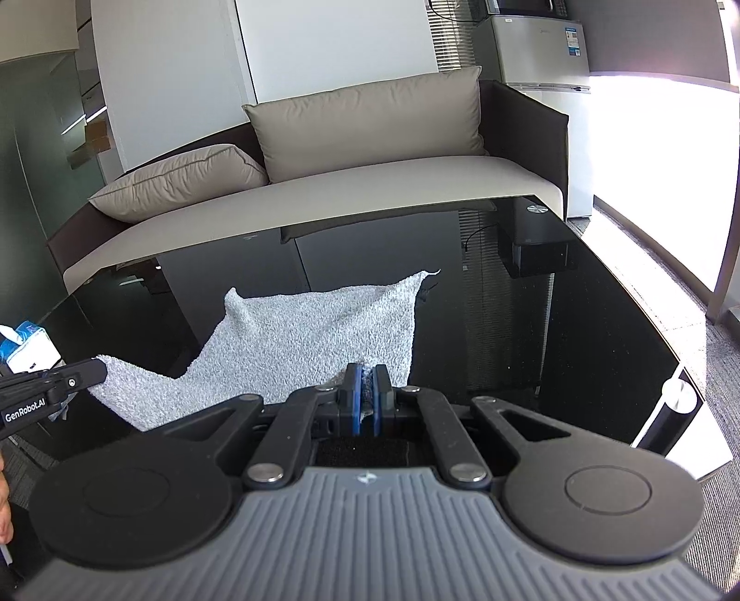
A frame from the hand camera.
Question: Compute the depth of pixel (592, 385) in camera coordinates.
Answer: 0.237m

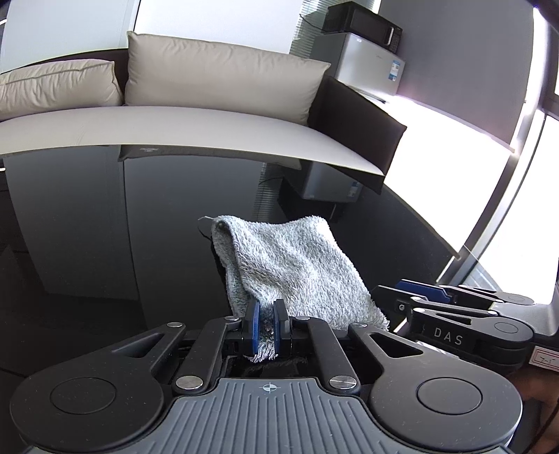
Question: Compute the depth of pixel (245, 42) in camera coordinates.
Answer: 1.126m

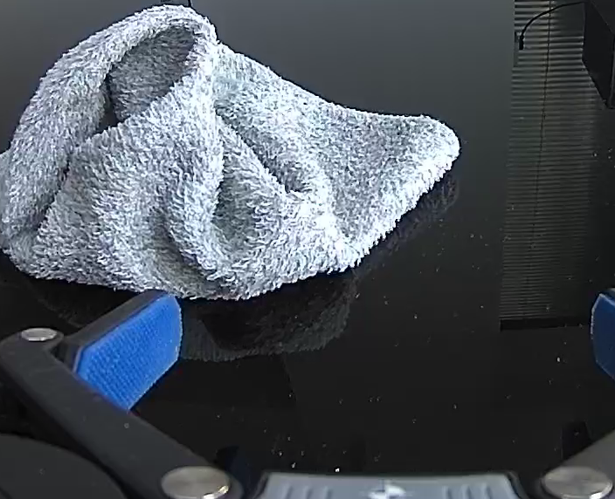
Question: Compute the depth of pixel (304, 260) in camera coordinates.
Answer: 0.196m

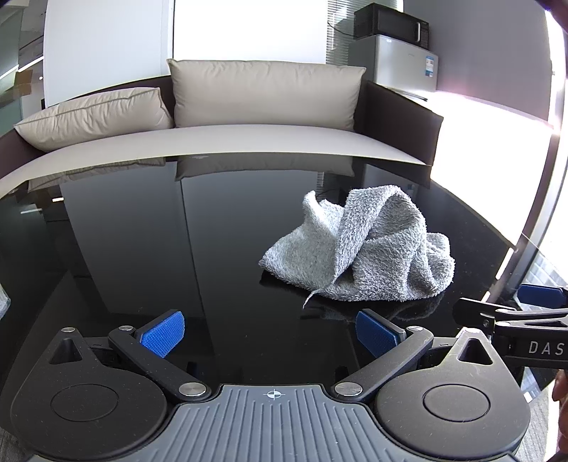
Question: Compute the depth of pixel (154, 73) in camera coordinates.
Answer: 1.206m

